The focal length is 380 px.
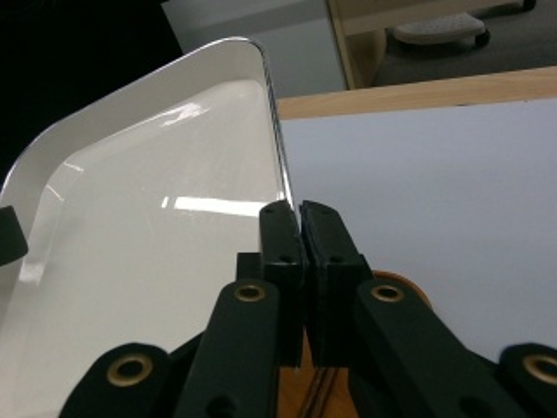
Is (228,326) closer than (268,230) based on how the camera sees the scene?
Yes

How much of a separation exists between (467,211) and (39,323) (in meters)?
0.276

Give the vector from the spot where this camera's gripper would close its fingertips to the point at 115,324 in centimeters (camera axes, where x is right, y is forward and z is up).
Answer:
(-6.7, 3.1, -3.8)

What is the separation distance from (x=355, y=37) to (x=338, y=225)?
1584 millimetres

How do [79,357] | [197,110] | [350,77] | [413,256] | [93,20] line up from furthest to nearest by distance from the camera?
[350,77], [93,20], [413,256], [197,110], [79,357]

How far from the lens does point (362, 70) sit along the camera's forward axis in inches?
62.62

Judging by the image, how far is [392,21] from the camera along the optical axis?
4.266ft

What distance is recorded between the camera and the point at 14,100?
3.386 feet

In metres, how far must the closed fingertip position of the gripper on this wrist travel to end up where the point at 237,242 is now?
0.031

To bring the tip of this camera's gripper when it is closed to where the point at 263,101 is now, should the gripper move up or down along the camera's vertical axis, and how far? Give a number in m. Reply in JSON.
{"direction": "up", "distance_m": 0.056}

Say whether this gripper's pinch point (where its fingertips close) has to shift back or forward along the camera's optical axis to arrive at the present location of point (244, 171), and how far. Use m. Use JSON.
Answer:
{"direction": "forward", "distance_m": 0.048}

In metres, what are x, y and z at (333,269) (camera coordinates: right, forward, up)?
(0.011, 0.075, -0.012)

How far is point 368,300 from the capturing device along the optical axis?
6.8cm

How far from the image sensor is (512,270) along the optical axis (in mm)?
237

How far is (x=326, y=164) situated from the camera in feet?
1.245

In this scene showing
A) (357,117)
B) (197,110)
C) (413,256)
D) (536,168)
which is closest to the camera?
(197,110)

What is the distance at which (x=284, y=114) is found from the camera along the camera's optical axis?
527mm

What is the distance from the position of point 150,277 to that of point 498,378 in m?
0.126

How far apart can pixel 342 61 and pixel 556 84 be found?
1.159 metres

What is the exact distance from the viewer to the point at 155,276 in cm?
15.0

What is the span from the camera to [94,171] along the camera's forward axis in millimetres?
200

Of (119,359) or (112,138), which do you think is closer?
(119,359)

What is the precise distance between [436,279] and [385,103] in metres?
0.271

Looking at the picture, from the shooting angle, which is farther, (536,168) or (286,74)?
(286,74)

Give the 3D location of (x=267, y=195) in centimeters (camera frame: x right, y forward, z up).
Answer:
(-0.4, 14.4, 0.5)

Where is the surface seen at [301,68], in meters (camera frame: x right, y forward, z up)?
(0.094, 1.526, 0.565)

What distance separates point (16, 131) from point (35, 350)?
113.6cm
